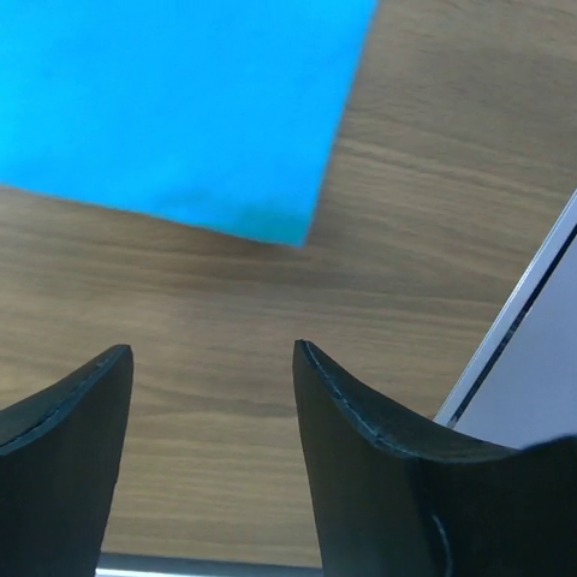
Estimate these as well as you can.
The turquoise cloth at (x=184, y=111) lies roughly 7.5 centimeters from the fingertips.
